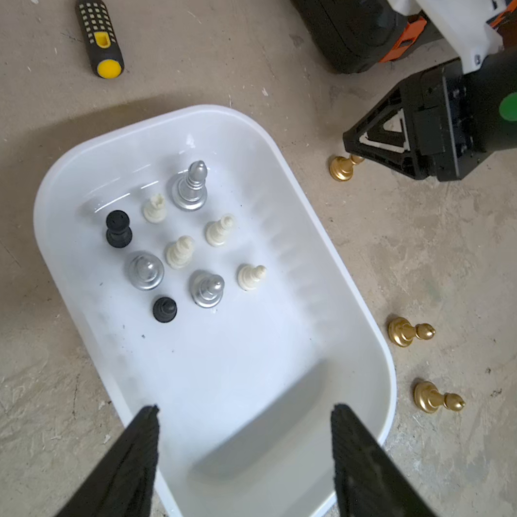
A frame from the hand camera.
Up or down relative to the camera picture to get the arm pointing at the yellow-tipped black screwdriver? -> up
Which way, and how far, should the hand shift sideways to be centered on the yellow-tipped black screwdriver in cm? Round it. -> left: 11cm
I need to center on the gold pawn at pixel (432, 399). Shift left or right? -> right
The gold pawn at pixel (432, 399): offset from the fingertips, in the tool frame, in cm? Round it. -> right: 16cm, down: 16cm, forward: 14cm
